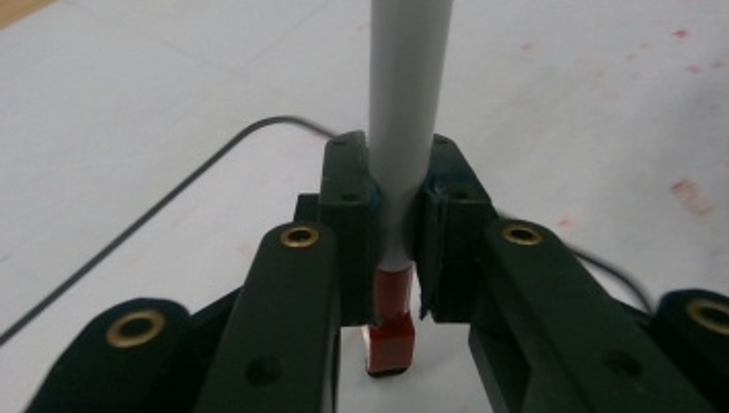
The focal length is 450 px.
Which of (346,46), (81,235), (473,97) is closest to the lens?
(81,235)

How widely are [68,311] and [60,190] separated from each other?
61 millimetres

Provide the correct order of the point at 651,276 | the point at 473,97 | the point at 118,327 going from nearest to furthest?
the point at 118,327
the point at 651,276
the point at 473,97

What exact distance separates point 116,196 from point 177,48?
10.0 centimetres

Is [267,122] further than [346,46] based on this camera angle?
No

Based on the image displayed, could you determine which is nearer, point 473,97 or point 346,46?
point 473,97

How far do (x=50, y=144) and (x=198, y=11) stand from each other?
0.114 metres

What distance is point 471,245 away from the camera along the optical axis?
0.081 metres

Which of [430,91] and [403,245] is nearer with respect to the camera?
[430,91]

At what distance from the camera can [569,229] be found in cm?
15.1

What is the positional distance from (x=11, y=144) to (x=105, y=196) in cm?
6.4

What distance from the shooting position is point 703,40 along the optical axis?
0.208 meters

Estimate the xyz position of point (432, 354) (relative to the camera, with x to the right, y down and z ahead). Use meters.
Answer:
(0.019, 0.041, 0.125)

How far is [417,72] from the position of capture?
69 mm

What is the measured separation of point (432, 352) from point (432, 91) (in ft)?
0.261

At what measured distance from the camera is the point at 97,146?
0.191m

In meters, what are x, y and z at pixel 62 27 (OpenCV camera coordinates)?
(-0.175, -0.103, 0.254)

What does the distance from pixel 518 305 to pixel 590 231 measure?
0.337 feet

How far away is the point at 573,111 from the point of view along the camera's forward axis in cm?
18.5

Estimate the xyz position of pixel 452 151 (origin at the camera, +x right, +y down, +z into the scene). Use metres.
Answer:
(0.020, -0.012, 0.100)

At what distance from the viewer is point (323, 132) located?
18.3cm

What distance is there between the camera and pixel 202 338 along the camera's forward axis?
6.7cm

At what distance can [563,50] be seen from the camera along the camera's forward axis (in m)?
0.211
